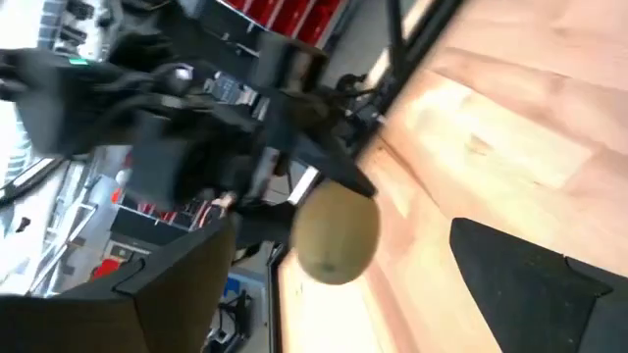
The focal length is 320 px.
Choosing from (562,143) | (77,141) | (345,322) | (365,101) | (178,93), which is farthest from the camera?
(365,101)

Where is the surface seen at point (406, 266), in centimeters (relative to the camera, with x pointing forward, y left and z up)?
(39.3, -11.2, -10.7)

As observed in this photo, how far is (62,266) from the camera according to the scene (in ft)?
15.579

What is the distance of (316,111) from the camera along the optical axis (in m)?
0.228

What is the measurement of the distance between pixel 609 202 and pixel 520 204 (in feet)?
0.220

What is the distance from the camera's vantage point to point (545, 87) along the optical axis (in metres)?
0.327

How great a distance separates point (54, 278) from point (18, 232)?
2.885 ft

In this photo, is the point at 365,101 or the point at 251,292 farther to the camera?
the point at 251,292

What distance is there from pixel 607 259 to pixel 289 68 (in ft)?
0.860

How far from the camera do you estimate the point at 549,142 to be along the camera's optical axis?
0.979 ft

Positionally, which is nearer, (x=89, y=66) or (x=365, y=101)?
(x=89, y=66)

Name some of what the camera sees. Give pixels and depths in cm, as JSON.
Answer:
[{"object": "fruit", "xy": [335, 233], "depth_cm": 18.6}]

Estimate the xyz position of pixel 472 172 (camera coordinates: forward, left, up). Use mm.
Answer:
(364, -179, 9)

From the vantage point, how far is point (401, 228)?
43.0 cm

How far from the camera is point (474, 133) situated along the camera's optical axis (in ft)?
1.264

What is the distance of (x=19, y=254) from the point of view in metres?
4.273

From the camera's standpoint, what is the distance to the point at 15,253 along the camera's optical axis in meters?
4.235

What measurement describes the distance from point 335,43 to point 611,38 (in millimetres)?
4495
